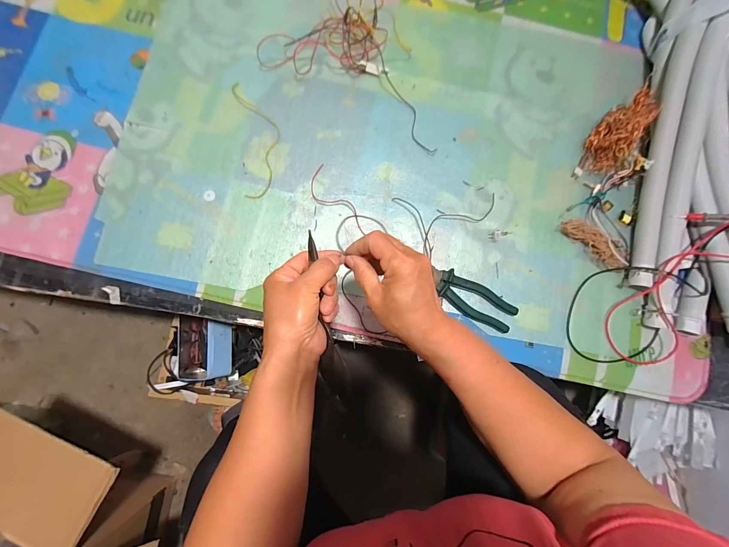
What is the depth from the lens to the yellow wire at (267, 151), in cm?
56.3
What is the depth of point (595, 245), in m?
0.529
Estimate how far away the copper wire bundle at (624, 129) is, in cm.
55.5
